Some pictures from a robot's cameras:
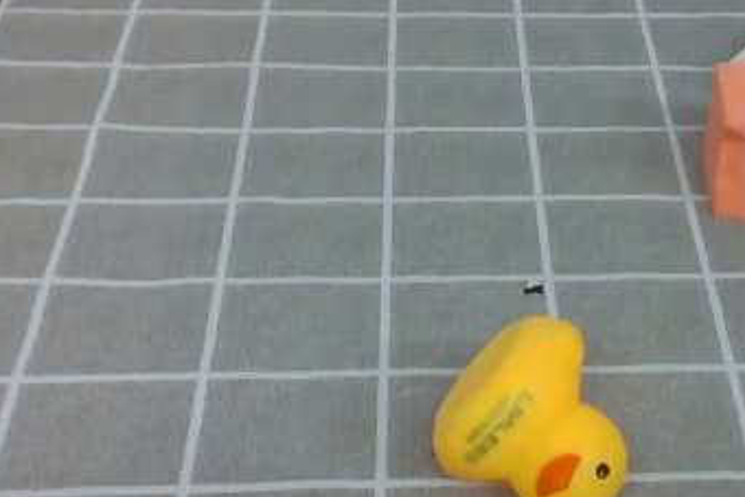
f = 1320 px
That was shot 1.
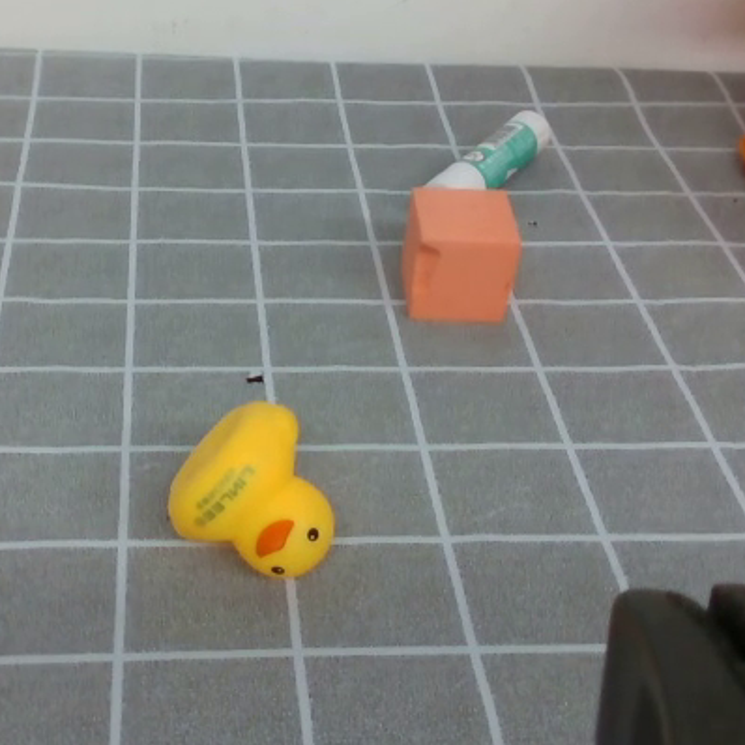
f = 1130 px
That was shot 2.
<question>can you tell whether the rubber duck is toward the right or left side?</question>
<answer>Left</answer>
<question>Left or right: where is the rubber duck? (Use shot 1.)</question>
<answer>Right</answer>
